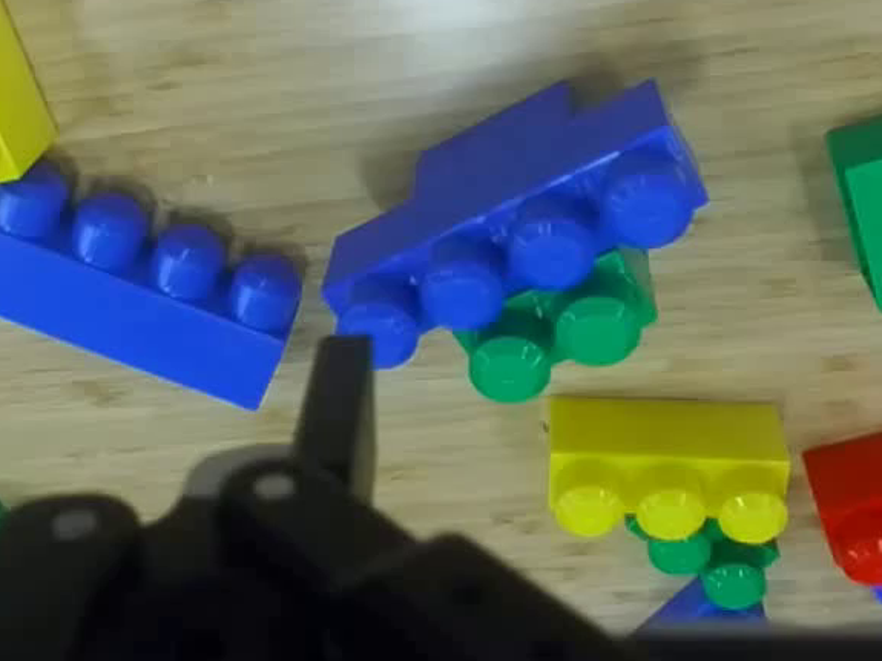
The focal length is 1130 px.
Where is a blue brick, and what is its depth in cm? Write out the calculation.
Pixel: (140, 299)
Endpoints: (99, 353), (150, 225)
Size in pixels = sqrt((150 - 99)^2 + (353 - 225)^2) = 138 px
True size: about 5.5 cm
Distance = focal length * true size / size in pixels = 1130 * 5.5 / 138 = 45.0 cm
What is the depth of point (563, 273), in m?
0.34
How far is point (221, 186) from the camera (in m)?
0.44
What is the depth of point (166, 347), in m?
0.44
